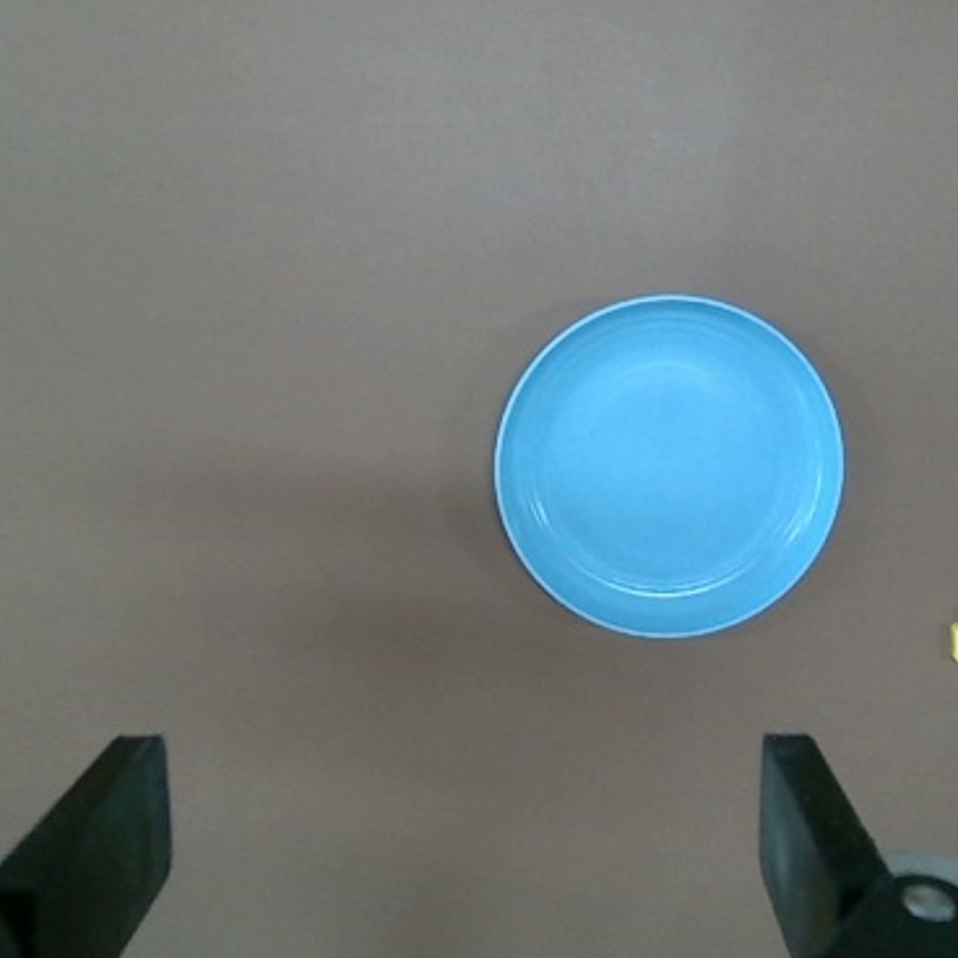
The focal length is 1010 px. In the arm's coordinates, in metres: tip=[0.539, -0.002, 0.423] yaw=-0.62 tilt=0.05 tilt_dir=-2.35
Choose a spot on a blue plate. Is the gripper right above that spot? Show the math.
Blue plate: at (672, 467)
Going straight down, the gripper lands at: (518, 391)
Offset right in the image ≈ 0.089 m
Offset up in the image ≈ -0.048 m
Image right, in the arm's axes = (cos(yaw), sin(yaw)) = (cos(-0.62), sin(-0.62)) = (0.814, -0.581)
Image up, in the arm's axes = (-sin(yaw), cos(yaw)) = (0.581, 0.814)
Move = offset right × image right + offset up × image up = 0.089 × (0.814, -0.581) + (-0.048) × (0.581, 0.814) = (0.045, -0.091) m
Goal = tip + move = (0.539, -0.002) + (0.045, -0.091) = (0.584, -0.093) m
Distance to move = √(0.045² + (-0.091)²) = 0.102 m
Lined up (within 0.02 m)? 0.102 ≥ 0.02, so no
